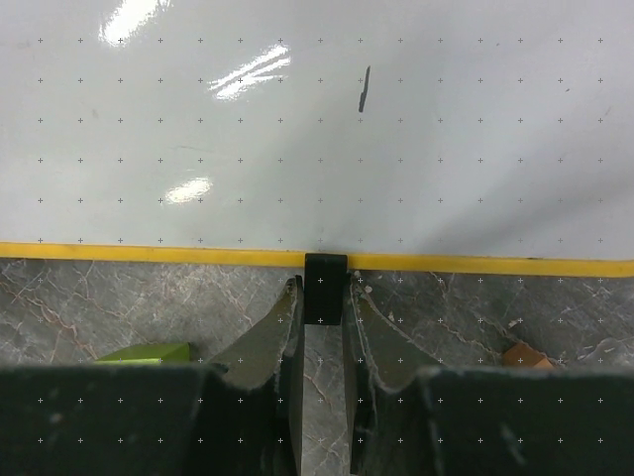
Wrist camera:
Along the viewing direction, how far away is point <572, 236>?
0.151 m

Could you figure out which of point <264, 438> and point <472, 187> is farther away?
point <472, 187>

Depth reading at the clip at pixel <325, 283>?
0.144 m

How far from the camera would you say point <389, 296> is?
0.162 m

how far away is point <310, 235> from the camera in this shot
0.158 m

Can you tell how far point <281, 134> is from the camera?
0.153 m

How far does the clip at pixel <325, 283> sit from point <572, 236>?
0.091 m

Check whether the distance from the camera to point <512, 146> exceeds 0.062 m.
yes

